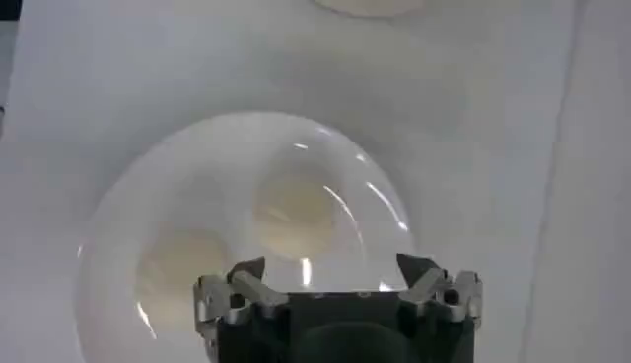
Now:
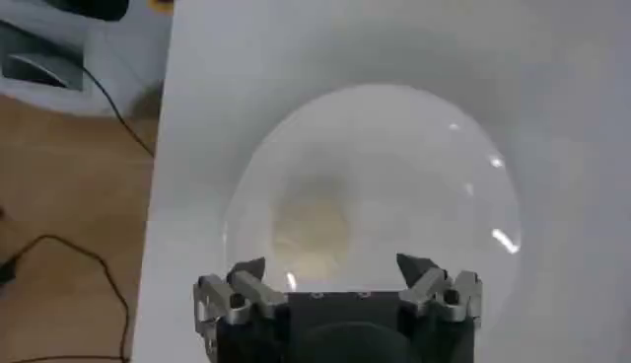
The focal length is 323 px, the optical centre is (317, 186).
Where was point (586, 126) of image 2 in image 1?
[478, 159]
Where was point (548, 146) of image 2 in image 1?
[443, 178]
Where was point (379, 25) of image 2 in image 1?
[267, 50]
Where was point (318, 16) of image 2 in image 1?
[199, 38]
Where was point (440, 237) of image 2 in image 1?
[333, 273]
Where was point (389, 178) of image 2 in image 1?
[277, 211]
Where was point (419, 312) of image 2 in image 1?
on the gripper
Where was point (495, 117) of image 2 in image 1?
[390, 149]
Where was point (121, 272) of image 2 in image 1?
hidden
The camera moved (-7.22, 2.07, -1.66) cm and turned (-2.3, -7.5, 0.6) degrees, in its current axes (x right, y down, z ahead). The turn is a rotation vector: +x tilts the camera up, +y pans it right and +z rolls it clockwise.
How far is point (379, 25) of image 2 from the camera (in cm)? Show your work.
Same point in image 1: (267, 50)
Lens distortion: small
Without the rotation = (267, 50) rotated by (2.3, 7.5, -0.6) degrees = (308, 37)
Parallax in x = 308 - 379 = -71 px
Pixels from centre = 308 - 317 = -9 px
Depth = (focal length * move right - pixels from centre * move ahead) / parallax = (323 * (-7.22) - (-9) * (-1.66)) / (-71) = (-2332.06 - 14.94) / (-71) = -2347 / (-71) = 33.1 cm
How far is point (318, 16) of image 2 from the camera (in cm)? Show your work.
Same point in image 1: (199, 38)
Lens distortion: small
Without the rotation = (199, 38) rotated by (2.3, 7.5, -0.6) degrees = (242, 29)
Parallax in x = 242 - 318 = -76 px
Pixels from centre = 242 - 317 = -75 px
Depth = (focal length * move right - pixels from centre * move ahead) / parallax = (323 * (-7.22) - (-75) * (-1.66)) / (-76) = (-2332.06 - 124.5) / (-76) = -2456.56 / (-76) = 32.3 cm
